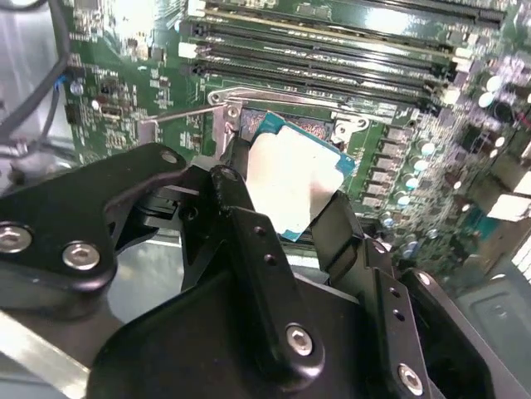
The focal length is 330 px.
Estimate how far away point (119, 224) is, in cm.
9.0
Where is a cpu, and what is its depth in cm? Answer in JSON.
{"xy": [290, 178], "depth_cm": 14.4}
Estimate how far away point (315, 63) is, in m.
0.192
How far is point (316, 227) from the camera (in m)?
0.153
